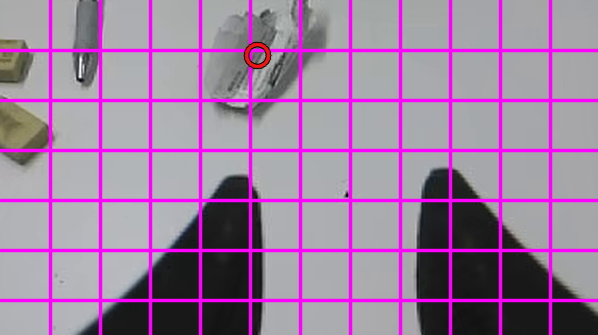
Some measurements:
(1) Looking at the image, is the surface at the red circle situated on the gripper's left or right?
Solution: left
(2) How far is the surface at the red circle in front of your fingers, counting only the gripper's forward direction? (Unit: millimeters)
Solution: around 275mm
